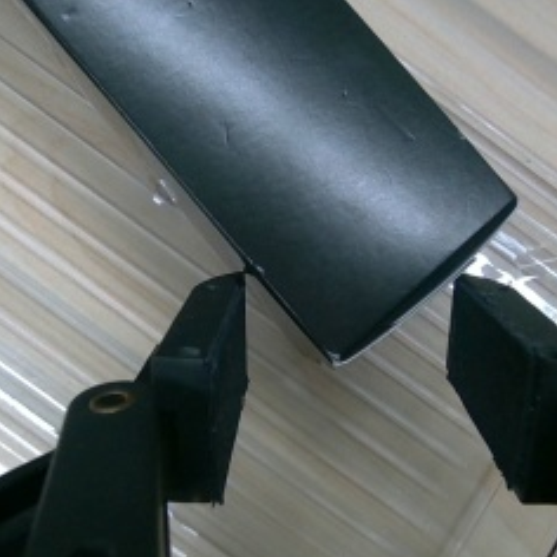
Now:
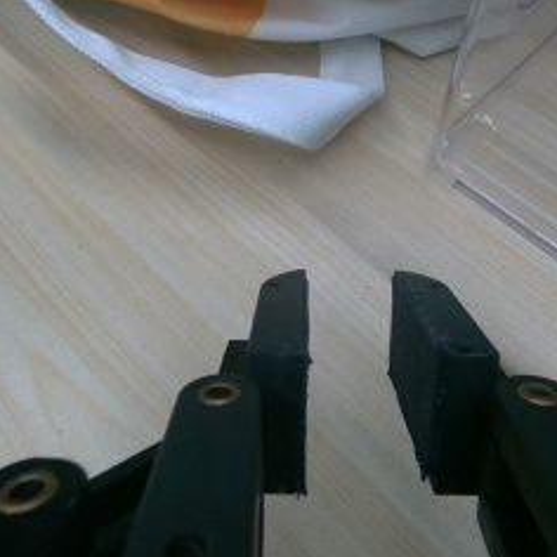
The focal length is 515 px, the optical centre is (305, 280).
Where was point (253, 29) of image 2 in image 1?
out of view
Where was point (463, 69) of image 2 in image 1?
out of view
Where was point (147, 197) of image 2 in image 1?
out of view
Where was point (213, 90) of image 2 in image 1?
out of view
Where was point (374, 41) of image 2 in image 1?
out of view
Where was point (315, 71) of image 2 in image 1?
out of view
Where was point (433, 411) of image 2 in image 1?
on the gripper
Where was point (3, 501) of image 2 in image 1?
on the gripper
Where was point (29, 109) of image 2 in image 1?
out of view
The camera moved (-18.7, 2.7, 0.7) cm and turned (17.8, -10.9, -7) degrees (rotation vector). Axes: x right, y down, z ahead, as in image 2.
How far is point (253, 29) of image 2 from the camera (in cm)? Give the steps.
In image 1: out of view, so can't triangulate
Estimated depth ≈ 17.0 cm
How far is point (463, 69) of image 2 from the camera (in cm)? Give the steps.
In image 1: out of view, so can't triangulate
Estimated depth ≈ 18.7 cm
